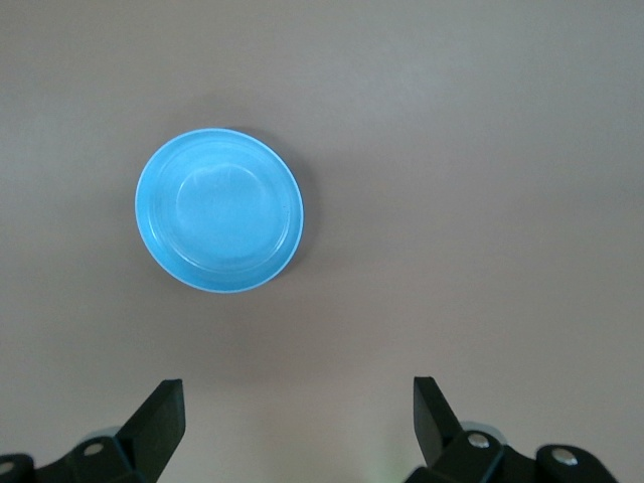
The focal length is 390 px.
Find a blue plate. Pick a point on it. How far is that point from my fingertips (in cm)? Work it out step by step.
Where the fingertips would meet: at (298, 384), depth ≈ 16.4 cm
Blue plate: at (219, 210), depth ≈ 47.6 cm
Ahead = object depth − fingertip depth = 47.6 − 16.4 = 31.2 cm
Right of the fingertips ≈ -11.7 cm
Down from the fingertips ≈ -9.9 cm
Straight-line distance = √(ahead² + right² + down²) = √(31.2² + (-11.7)² + (-9.9)²) = 34.8 cm
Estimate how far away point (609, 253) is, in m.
0.494
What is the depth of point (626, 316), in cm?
52.1
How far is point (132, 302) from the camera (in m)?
0.518
